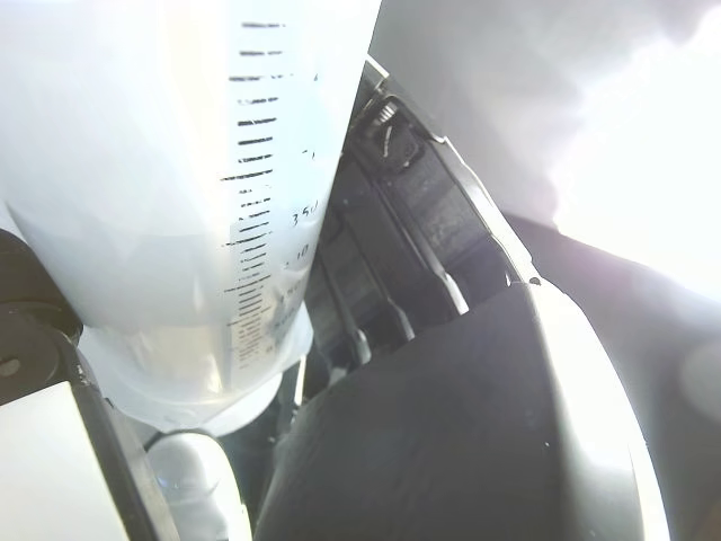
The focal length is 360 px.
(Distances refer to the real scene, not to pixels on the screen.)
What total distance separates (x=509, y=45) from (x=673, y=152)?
0.169m

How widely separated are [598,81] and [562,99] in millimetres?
29

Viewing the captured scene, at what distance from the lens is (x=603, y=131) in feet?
1.059

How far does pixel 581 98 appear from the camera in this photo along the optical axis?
31.6 centimetres

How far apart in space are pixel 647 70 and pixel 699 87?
0.138 feet

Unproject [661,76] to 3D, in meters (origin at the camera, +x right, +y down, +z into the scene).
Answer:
(0.223, -0.163, 0.285)

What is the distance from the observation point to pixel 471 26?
309mm

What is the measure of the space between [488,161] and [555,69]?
0.322 ft

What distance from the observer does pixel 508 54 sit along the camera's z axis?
0.314 m

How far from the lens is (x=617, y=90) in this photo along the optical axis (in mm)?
302

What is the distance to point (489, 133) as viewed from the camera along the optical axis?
1.193ft

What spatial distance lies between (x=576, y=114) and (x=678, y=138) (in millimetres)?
85

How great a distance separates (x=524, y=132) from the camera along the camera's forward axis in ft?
1.152

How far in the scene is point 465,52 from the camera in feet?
1.065

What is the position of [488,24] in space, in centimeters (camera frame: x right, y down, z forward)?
(8.9, -21.5, 30.4)

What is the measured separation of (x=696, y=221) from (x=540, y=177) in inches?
5.62

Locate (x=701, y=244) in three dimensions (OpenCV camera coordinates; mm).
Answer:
(298, -34, 335)

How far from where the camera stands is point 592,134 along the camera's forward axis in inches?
12.93
